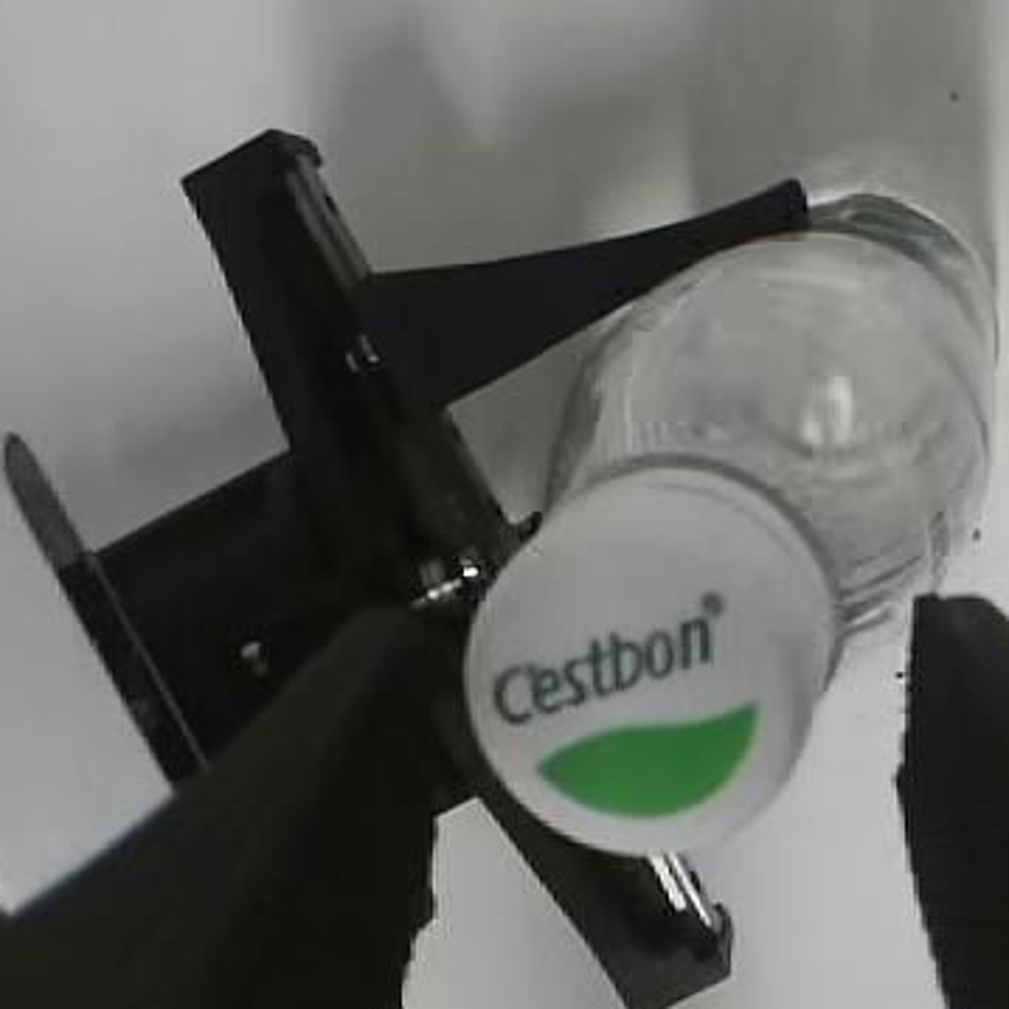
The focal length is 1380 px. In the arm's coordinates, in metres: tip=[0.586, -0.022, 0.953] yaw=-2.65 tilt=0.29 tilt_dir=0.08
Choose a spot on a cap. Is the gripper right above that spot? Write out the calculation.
Cap: at (656, 642)
Spot straight below the gripper: (684, 676)
Error right in the picture ~ -0.003 m
Error up in the picture ~ 0.003 m
Picture right, in the arm's axes = (cos(yaw), sin(yaw)) = (cos(-2.65), sin(-2.65)) = (-0.882, -0.472)
Picture up, in the arm's axes = (-sin(yaw), cos(yaw)) = (0.472, -0.882)
Move = error right * picture right + error up * picture up = -0.003 * (-0.882, -0.472) + 0.003 * (0.472, -0.882) = (0.004, -0.001) m
Goal = tip + move = (0.586, -0.022) + (0.004, -0.001) = (0.590, -0.023) m
Length of the move = sqrt(0.004**2 + (-0.001)**2) = 0.004 m
Lined up (within 0.02 m)? 0.004 < 0.02, so yes
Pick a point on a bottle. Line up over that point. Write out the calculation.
Bottle: at (774, 439)
Spot straight below the gripper: (684, 676)
Error right in the picture ~ 0.000 m
Error up in the picture ~ 0.009 m
Picture right, in the arm's axes = (cos(yaw), sin(yaw)) = (cos(-2.65), sin(-2.65)) = (-0.882, -0.472)
Picture up, in the arm's axes = (-sin(yaw), cos(yaw)) = (0.472, -0.882)
Move = error right * picture right + error up * picture up = 0.000 * (-0.882, -0.472) + 0.009 * (0.472, -0.882) = (0.004, -0.008) m
Goal = tip + move = (0.586, -0.022) + (0.004, -0.008) = (0.590, -0.030) m
Length of the move = sqrt(0.004**2 + (-0.008)**2) = 0.009 m
Lined up before moving (within 0.02 m)? 0.009 < 0.02, so yes
